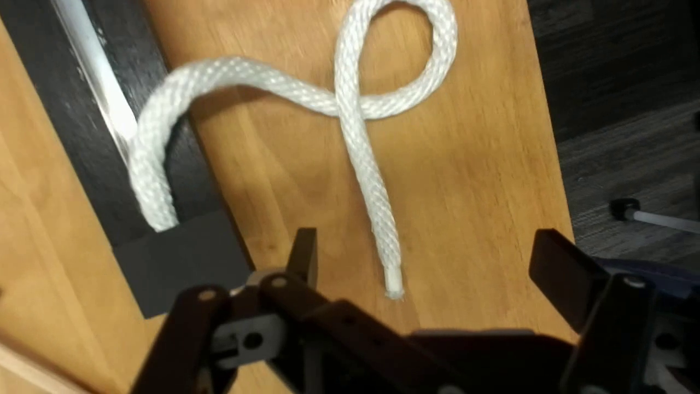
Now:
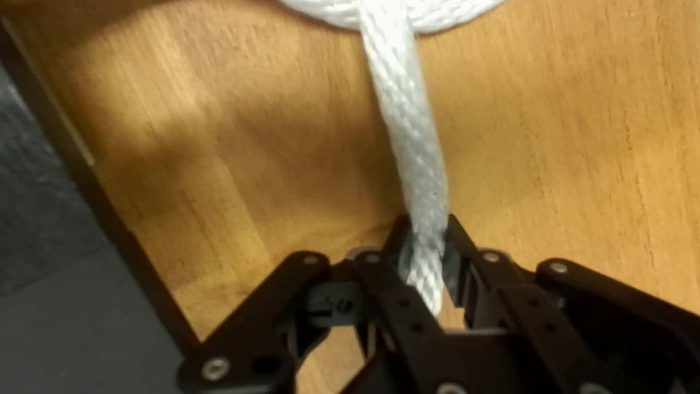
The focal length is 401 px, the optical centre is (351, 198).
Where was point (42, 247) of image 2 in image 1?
[199, 207]
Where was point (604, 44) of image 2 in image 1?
[482, 126]
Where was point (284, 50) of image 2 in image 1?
[302, 125]
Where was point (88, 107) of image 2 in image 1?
[207, 148]
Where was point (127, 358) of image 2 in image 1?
[223, 258]
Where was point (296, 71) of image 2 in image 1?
[308, 135]
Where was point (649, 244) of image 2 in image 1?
[518, 245]
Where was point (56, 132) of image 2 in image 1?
[207, 163]
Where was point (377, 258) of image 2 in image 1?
on the gripper
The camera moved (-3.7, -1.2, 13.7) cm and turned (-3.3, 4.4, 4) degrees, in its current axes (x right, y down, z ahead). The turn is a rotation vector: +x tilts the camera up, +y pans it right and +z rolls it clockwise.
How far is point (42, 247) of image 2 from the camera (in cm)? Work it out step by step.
In image 1: (199, 207)
Lens distortion: small
With the camera's turn undone = (199, 207) rotated by (3.3, -4.4, -4) degrees = (163, 196)
Disparity in x = 163 - 42 = 121 px
Pixels from centre = 163 - 351 = -188 px
Depth = (focal length * move right - pixels from centre * move ahead) / disparity = (401 * (-3.7) - (-188) * 13.7) / 121 = (-1483.7 - (-2575.6)) / 121 = 1091.9 / 121 = 9.0 cm
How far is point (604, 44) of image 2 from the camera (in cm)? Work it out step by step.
In image 1: (482, 126)
Lens distortion: small
With the camera's turn undone = (482, 126) rotated by (3.3, -4.4, -4) degrees = (444, 96)
Disparity in x = 444 - 604 = -160 px
Pixels from centre = 444 - 351 = 93 px
Depth = (focal length * move right - pixels from centre * move ahead) / disparity = (401 * (-3.7) - 93 * 13.7) / (-160) = (-1483.7 - 1274.1) / (-160) = -2757.8 / (-160) = 17.2 cm
